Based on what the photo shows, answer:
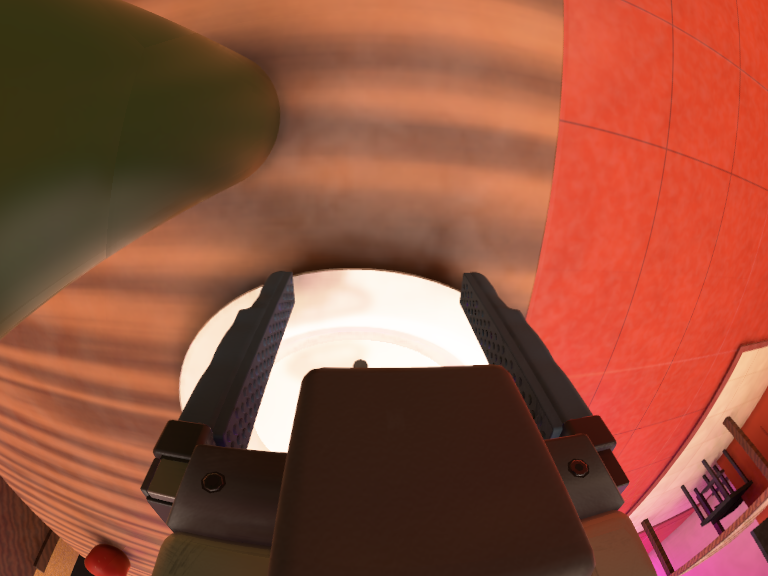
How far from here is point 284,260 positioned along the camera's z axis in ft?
0.63

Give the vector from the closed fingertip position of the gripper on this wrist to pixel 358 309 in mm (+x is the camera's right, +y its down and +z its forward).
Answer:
(-11, 12, 21)

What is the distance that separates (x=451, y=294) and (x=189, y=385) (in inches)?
7.04

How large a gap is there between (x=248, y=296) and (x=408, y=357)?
10.3cm

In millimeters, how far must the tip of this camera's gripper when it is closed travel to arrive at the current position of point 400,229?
38

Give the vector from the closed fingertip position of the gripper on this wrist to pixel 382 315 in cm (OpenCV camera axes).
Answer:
(0.2, 1.5, 2.4)

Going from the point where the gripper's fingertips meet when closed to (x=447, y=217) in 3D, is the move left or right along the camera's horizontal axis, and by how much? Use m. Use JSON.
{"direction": "right", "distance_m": 0.037}

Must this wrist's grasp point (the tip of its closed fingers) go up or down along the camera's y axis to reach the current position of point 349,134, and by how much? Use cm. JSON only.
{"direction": "up", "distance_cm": 7.6}

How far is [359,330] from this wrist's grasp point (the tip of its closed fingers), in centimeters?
4.0

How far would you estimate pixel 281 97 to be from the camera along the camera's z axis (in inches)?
6.07

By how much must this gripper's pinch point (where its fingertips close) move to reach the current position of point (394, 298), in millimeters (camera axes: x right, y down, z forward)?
(8, 6, 18)

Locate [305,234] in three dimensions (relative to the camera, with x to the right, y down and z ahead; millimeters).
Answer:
(-42, -29, 186)

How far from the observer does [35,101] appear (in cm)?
2.4

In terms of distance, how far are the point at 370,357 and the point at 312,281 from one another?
6.6cm

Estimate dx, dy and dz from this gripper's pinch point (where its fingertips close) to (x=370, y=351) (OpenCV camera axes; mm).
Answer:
(-6, 39, 47)

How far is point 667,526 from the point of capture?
8.667ft

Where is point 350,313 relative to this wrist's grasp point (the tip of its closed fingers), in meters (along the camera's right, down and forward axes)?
(-0.015, 0.014, 0.022)

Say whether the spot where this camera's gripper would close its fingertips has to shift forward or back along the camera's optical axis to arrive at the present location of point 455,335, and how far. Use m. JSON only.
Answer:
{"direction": "forward", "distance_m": 0.032}

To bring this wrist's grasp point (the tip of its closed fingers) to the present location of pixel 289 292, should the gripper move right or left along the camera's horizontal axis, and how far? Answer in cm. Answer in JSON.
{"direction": "left", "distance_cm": 4.0}

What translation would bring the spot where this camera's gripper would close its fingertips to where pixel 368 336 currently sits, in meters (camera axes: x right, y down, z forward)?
(-0.006, 0.029, 0.037)
